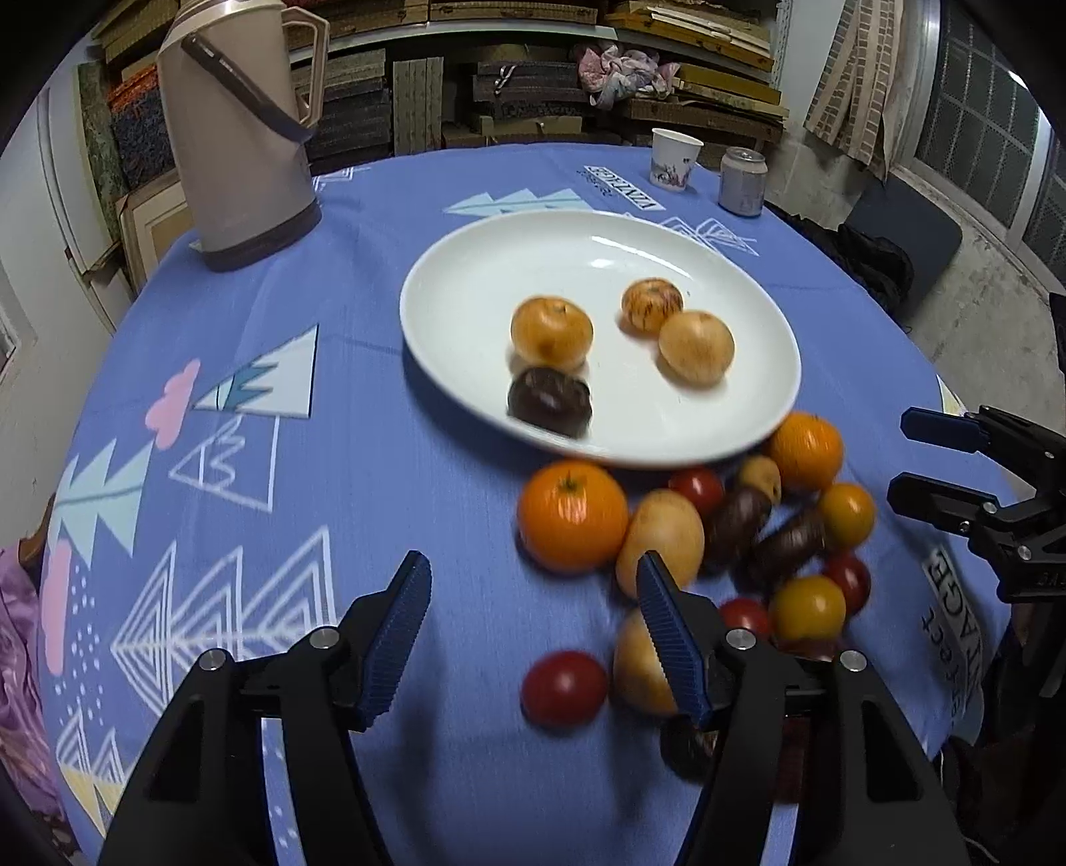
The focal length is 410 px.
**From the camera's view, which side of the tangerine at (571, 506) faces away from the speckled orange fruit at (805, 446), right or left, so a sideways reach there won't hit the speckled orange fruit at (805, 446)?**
left

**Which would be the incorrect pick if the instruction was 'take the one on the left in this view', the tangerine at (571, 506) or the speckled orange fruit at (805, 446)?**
the speckled orange fruit

